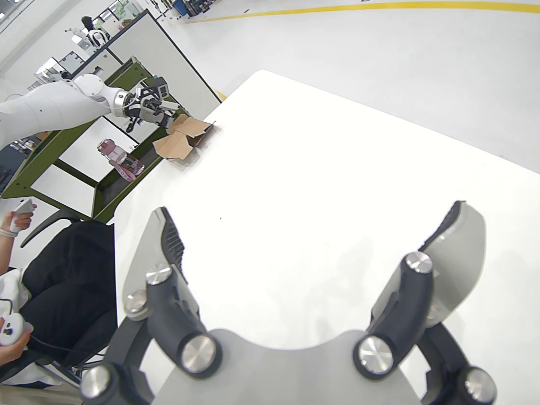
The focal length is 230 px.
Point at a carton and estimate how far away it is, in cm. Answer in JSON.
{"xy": [181, 139], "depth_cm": 59.5}
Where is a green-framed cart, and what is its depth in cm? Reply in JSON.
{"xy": [115, 174], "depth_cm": 100.7}
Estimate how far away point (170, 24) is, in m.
4.381
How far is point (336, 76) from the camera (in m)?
1.608
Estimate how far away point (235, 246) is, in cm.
37.6
